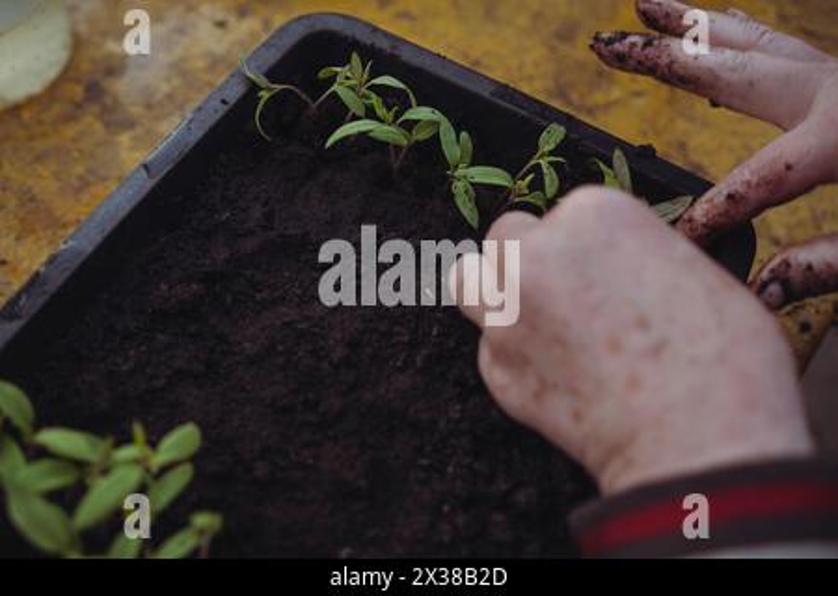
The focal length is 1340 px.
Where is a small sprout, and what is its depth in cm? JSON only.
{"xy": [393, 129], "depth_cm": 42.9}
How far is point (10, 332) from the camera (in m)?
0.392
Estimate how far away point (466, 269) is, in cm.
39.5
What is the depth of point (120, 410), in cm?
40.5
